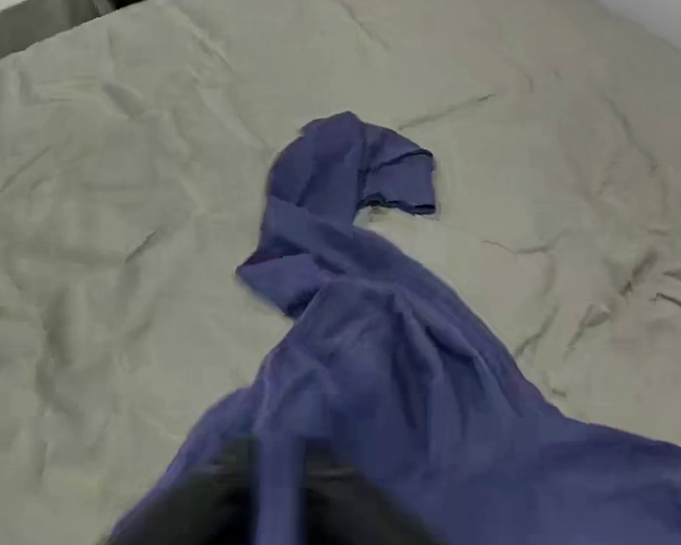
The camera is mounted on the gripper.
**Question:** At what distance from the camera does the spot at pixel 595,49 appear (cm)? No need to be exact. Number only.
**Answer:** 54

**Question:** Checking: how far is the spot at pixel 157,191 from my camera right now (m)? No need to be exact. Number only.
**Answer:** 0.29

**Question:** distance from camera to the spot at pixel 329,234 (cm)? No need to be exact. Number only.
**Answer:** 25

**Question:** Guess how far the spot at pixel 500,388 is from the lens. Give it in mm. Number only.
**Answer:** 208

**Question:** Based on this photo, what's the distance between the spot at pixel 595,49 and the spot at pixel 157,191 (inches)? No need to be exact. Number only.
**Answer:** 27

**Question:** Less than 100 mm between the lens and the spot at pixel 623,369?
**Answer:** No

